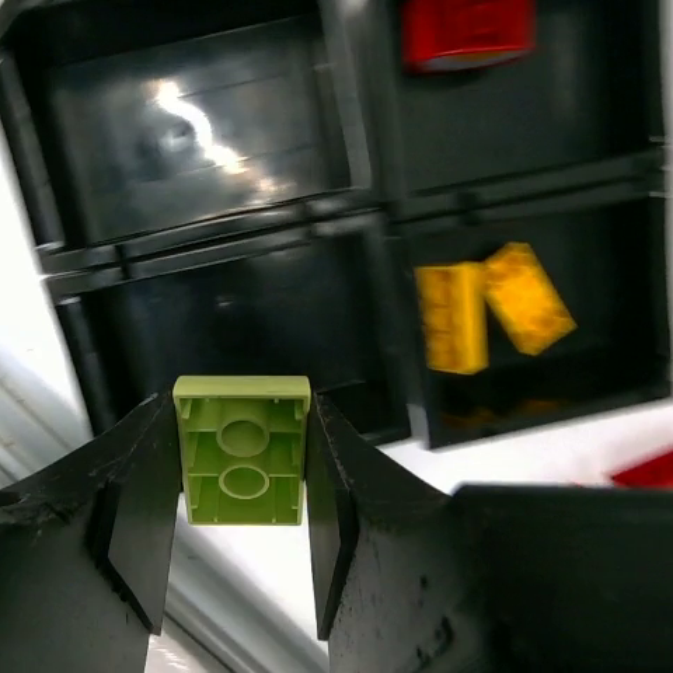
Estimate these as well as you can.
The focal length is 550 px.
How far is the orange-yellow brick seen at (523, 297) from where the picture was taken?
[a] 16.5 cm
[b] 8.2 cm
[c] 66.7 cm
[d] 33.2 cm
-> d
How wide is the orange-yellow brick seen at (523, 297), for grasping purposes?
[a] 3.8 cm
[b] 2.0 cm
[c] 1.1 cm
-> a
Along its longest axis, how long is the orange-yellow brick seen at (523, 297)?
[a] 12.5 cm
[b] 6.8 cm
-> b
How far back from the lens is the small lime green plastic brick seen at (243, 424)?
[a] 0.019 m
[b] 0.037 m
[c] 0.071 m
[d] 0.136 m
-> d
